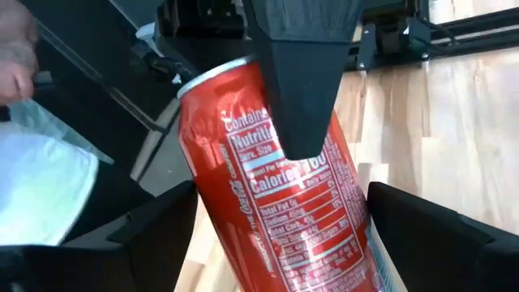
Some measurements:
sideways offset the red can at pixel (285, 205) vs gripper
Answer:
Left by 0.003 m.
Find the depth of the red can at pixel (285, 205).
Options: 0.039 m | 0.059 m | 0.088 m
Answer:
0.088 m
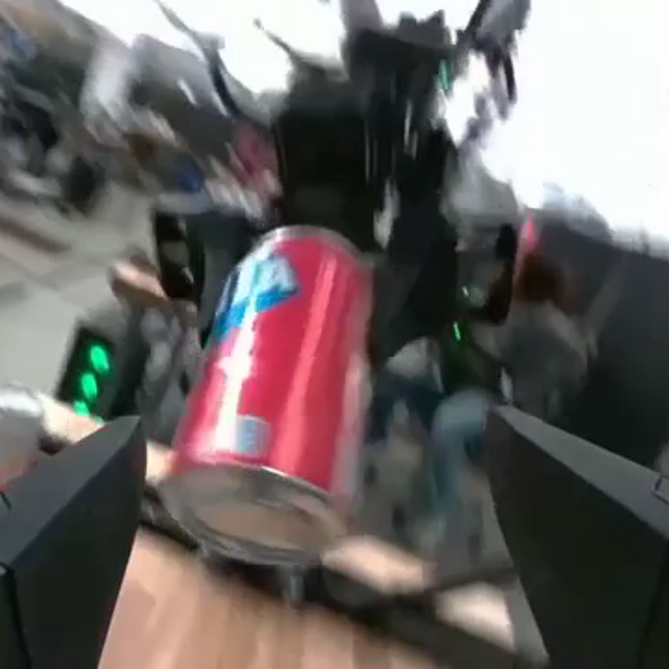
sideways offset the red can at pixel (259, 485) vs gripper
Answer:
Left by 0.007 m.
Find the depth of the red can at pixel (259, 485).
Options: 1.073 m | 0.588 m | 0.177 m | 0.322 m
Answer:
0.177 m
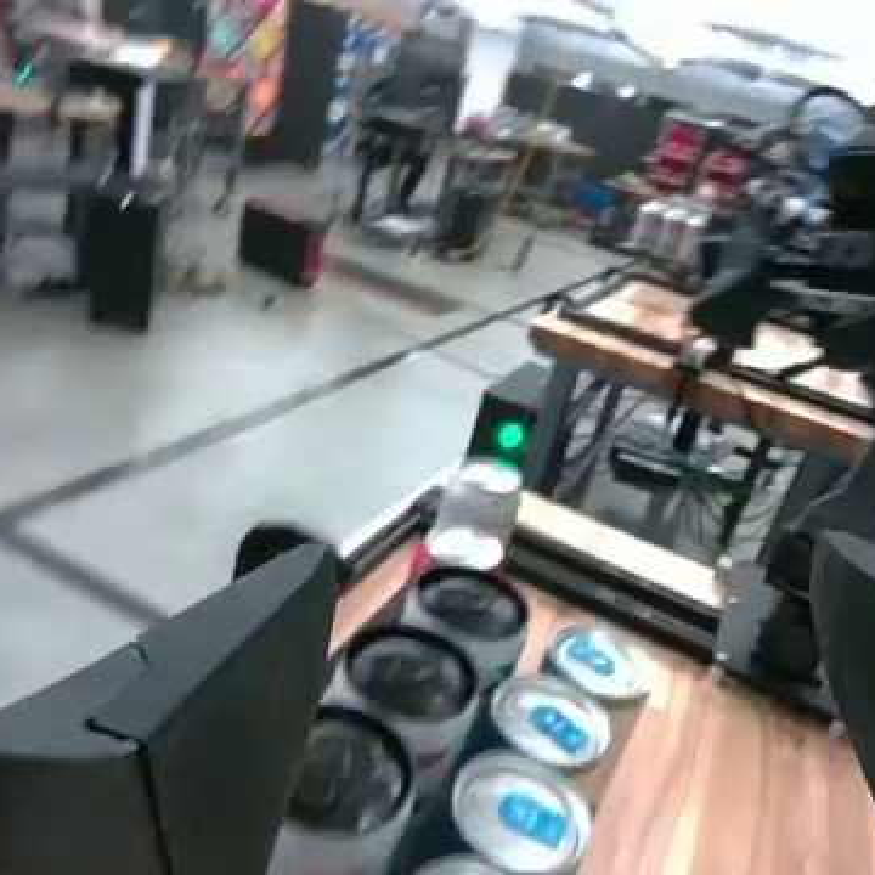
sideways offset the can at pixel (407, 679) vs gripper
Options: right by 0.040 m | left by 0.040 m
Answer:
left by 0.040 m
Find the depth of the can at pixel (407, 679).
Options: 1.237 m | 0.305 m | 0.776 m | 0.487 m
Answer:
0.305 m
